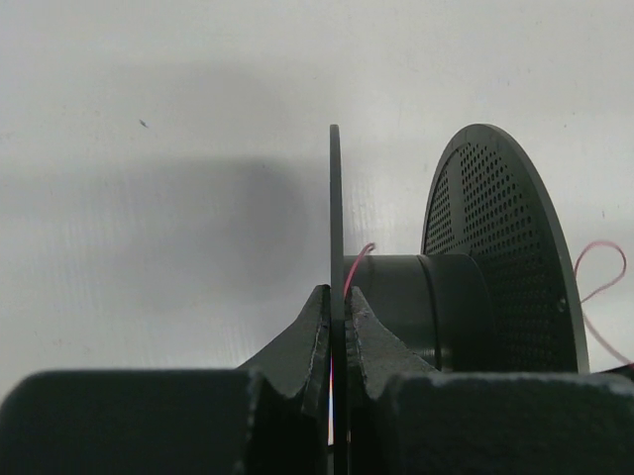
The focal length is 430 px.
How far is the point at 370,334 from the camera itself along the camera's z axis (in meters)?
0.095

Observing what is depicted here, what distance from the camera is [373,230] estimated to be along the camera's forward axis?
36.2 cm

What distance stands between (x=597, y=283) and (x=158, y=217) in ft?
1.396

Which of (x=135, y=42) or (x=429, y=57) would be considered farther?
(x=429, y=57)

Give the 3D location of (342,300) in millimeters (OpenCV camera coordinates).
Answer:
(7, 17, 119)

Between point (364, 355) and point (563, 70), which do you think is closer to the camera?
point (364, 355)

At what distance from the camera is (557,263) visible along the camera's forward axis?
0.125 meters

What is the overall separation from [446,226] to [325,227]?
14.3cm

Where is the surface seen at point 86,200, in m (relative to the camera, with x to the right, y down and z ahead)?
(-0.159, -0.026, 0.309)

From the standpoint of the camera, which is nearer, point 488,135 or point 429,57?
point 488,135

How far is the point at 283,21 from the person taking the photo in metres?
0.336

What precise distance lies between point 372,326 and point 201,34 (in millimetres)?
295

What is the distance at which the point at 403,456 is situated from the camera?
0.098 feet

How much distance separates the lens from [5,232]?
299mm

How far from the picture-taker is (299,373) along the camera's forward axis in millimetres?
74

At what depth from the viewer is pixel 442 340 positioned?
169mm

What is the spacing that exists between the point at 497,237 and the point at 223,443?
0.150 metres
